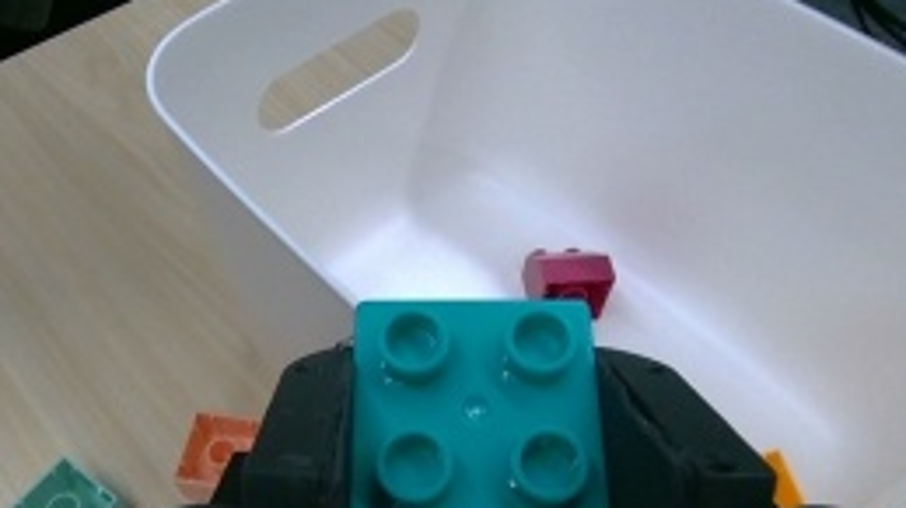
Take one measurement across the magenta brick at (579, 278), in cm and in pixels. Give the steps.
Real size ≈ 4.0 cm
Opposite edges: (525, 261), (611, 288)
Apparent size = √((611 − 525)² + (288 − 261)²) = 90 px
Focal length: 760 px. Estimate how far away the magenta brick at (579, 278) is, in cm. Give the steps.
Depth = focal length × real size / apparent size = 760 × 4.0 / 90 = 33.8 cm
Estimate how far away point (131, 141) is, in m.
0.427
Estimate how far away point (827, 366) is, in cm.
30.9
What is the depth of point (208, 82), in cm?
26.0
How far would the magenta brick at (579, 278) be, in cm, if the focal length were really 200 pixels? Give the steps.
Depth = focal length × real size / apparent size = 200 × 4.0 / 90 = 8.9 cm
